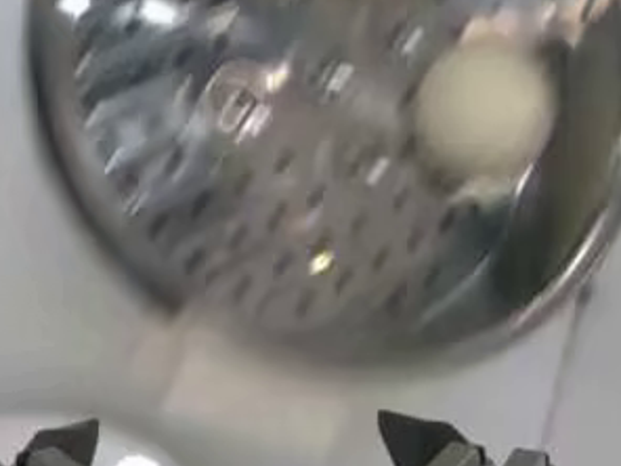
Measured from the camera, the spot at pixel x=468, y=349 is 12.4 in away.
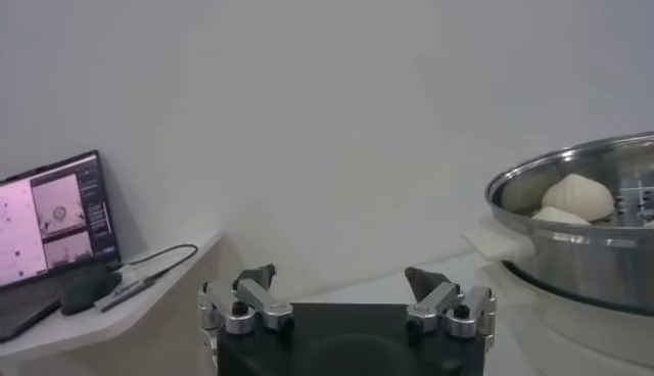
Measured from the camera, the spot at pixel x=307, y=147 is 28.1 in away.
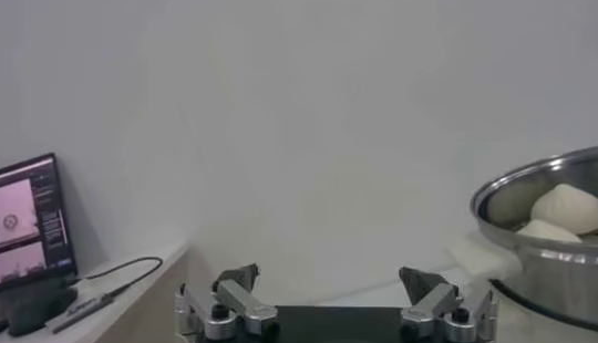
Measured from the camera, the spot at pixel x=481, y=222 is 14.2 in away.
